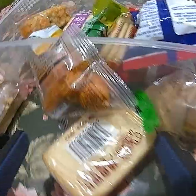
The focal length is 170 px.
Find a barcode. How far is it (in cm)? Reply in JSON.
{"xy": [92, 140], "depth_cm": 11.3}
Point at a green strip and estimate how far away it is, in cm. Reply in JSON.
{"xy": [147, 111], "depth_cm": 11.1}
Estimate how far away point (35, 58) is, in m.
0.158
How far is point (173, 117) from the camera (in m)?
0.100
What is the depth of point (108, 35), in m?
0.178
